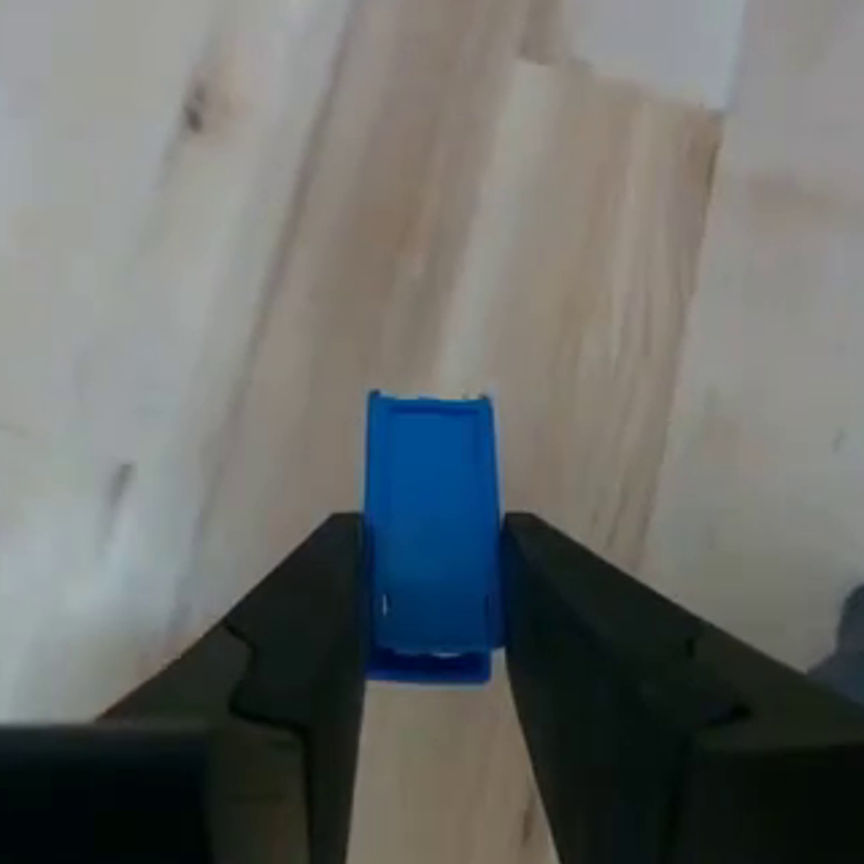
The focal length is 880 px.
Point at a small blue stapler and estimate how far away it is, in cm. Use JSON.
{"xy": [430, 538], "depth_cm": 10.7}
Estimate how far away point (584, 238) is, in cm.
16.9
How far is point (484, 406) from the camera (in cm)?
11.7
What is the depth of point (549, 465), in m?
0.159
